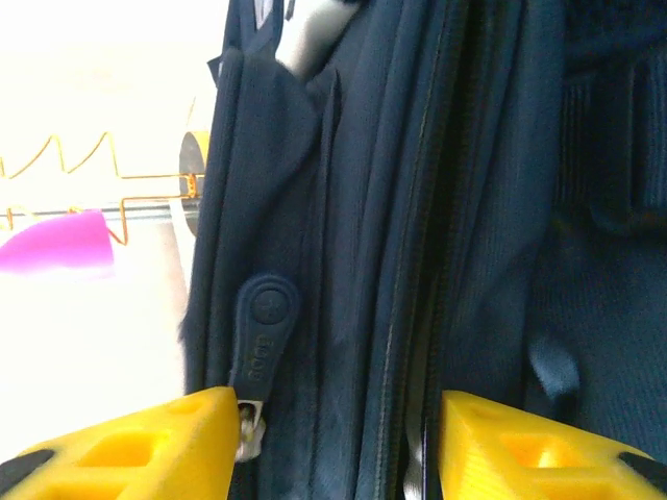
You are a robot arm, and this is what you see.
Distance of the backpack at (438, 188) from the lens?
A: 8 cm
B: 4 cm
A
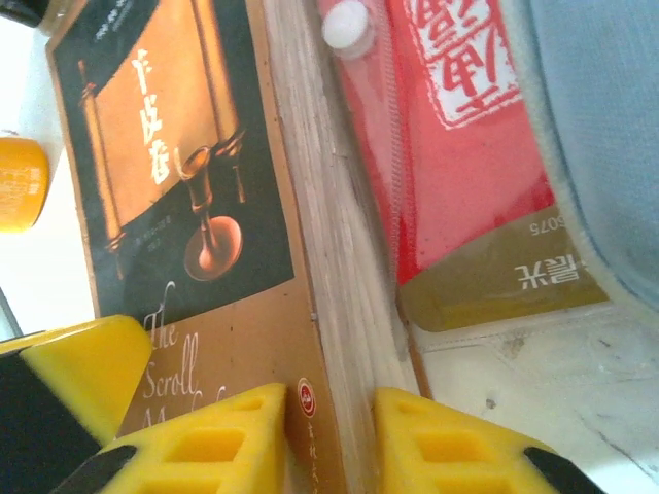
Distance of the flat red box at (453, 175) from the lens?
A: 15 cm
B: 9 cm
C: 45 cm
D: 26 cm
B
